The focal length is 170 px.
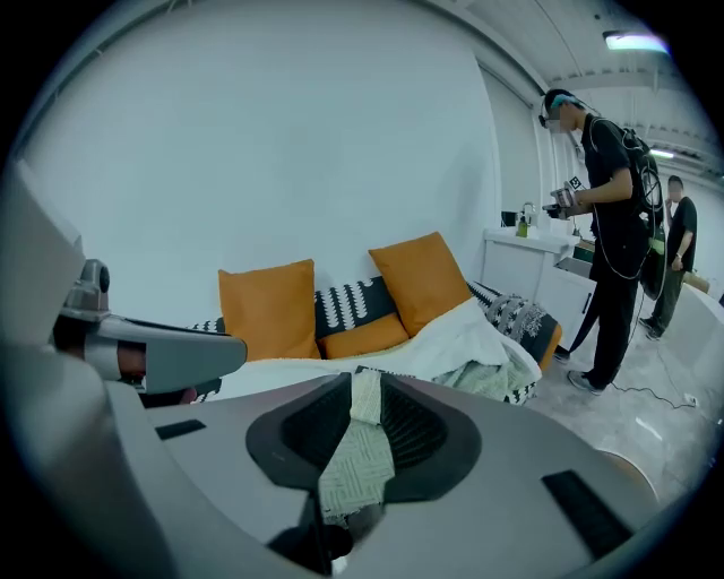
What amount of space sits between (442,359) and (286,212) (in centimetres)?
80.3

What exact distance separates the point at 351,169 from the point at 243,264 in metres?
0.592

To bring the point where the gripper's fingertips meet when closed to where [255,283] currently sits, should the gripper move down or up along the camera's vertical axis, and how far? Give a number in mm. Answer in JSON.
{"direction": "up", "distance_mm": 80}

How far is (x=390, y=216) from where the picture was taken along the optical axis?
29.84 inches

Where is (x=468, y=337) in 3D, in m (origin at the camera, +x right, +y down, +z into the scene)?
(0.388, 0.177, 0.586)

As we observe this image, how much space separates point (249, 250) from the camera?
0.593m

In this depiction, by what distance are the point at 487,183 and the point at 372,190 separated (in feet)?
2.831

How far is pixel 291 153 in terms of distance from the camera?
529 mm

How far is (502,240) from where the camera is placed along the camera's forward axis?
0.916 meters

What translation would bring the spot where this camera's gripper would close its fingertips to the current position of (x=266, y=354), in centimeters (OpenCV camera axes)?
(-30.7, 14.5, 36.6)

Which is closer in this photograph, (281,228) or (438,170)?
(281,228)

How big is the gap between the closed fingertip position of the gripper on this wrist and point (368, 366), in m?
0.500

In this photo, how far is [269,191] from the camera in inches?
21.79

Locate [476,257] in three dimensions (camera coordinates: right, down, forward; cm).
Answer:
(76.0, -23.6, 105.7)

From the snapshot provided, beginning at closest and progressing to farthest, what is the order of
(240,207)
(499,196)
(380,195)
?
(240,207) < (380,195) < (499,196)

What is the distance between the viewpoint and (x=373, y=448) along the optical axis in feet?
1.154

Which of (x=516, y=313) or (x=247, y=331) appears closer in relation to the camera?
(x=247, y=331)

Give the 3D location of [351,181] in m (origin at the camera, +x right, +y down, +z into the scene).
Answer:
(-0.066, -0.463, 0.648)

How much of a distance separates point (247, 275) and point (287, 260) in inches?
7.14

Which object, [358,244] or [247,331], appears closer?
[247,331]

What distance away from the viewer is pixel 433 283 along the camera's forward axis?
2.310 ft

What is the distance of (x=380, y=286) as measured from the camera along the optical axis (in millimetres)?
785

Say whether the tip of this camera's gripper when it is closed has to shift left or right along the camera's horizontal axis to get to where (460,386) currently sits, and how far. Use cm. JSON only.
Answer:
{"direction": "right", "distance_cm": 29.9}

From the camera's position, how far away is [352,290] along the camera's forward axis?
756 millimetres

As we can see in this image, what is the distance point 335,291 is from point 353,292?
8.0cm

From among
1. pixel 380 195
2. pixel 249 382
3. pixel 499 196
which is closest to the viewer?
pixel 249 382

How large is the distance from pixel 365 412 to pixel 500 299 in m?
0.723
